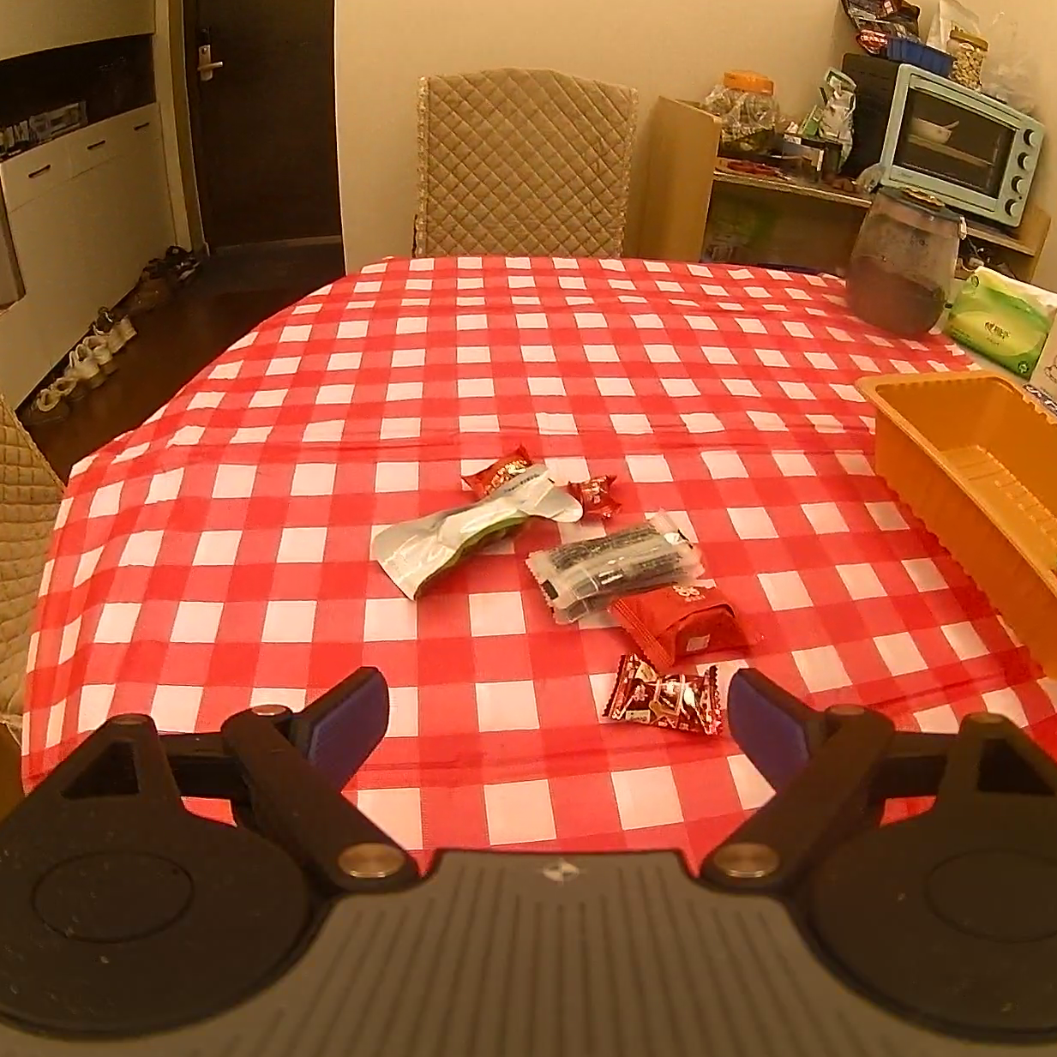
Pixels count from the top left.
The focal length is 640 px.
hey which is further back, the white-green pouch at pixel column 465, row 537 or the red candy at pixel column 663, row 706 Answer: the white-green pouch
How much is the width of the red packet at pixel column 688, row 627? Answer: about 3 cm
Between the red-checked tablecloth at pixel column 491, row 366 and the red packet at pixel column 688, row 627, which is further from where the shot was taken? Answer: the red-checked tablecloth
